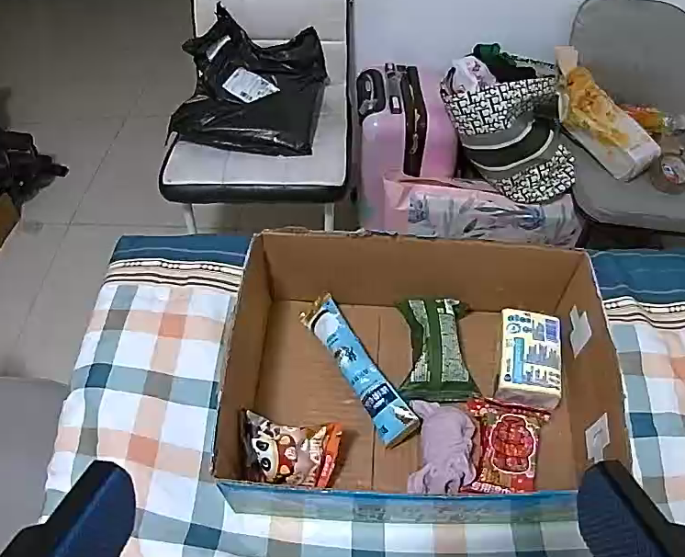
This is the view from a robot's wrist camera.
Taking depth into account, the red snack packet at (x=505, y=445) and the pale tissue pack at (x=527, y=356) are 8.9 cm apart.
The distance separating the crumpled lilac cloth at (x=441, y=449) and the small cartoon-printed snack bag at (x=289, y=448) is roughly 13.0 cm.
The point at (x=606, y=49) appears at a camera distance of 120.7 cm.
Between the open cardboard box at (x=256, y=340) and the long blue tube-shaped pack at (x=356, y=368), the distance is 10.0 cm.
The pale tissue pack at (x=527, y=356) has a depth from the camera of 50.8 cm.
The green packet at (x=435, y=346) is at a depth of 52.2 cm.
